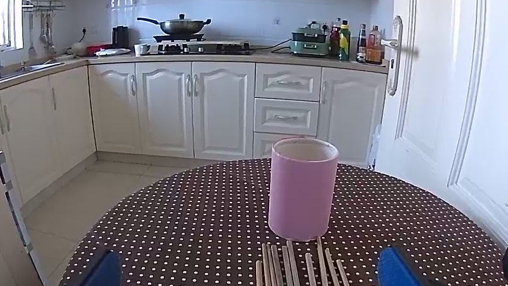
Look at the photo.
Hit the wok from its right side, as seen in the image: would it move toward the picture's middle?
1. no
2. yes
1
Would shoving the wok leftward bring it closer to the middle of the picture?
1. yes
2. no
2
